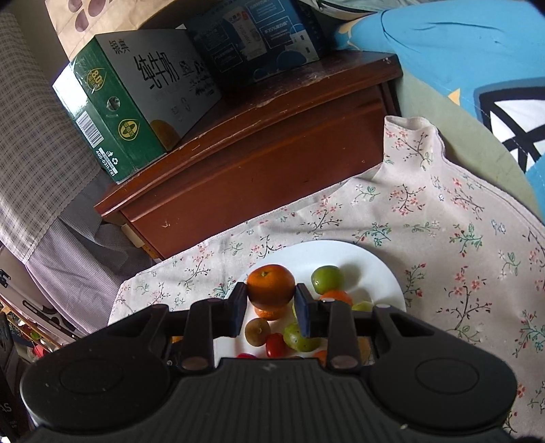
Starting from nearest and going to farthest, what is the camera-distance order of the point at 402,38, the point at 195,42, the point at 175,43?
1. the point at 402,38
2. the point at 175,43
3. the point at 195,42

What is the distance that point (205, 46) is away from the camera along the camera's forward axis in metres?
0.430

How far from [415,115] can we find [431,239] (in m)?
0.154

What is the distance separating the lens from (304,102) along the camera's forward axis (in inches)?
10.43

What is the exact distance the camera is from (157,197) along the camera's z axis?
355mm

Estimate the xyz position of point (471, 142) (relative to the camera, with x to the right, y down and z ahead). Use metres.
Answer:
(0.181, -0.077, 0.162)

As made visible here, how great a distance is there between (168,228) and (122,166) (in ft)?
0.426

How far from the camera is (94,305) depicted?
55.6 centimetres

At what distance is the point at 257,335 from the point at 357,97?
0.296 m

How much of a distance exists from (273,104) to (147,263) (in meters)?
0.548

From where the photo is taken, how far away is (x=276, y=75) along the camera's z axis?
42.2cm

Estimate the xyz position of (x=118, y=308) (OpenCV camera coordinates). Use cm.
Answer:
(-28.6, 15.1, 40.5)

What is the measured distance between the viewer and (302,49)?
0.382m

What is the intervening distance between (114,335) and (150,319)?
16 millimetres

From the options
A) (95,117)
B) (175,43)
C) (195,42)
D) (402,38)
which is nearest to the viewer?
(402,38)

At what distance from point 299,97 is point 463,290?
10.52 inches

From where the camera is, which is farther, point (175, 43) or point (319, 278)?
point (175, 43)

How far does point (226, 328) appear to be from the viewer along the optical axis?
0.098m

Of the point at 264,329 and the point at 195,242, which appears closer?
the point at 264,329

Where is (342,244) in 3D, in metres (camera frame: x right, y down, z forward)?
(0.083, 0.017, 0.275)

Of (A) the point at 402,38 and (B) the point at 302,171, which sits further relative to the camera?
(B) the point at 302,171

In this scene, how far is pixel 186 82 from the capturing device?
0.380 metres

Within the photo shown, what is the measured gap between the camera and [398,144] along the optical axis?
0.862 feet
